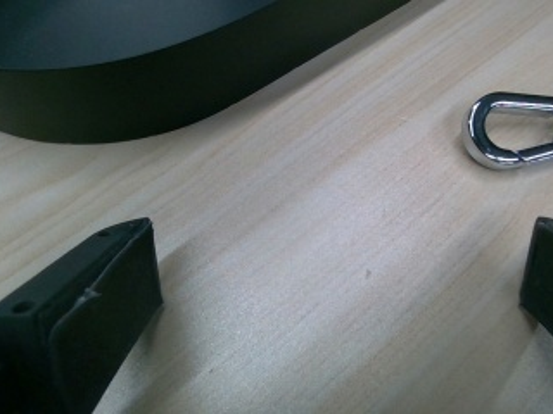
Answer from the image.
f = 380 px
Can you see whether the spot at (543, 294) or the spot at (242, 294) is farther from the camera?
The spot at (242, 294)
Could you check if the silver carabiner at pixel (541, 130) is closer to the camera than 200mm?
Yes
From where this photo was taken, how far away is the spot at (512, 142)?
About 114mm
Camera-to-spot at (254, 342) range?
About 93mm
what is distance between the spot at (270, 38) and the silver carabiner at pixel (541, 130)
About 92mm
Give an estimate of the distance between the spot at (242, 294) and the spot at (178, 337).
About 19mm
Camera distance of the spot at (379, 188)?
About 110mm
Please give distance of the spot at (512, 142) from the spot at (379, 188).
About 48mm
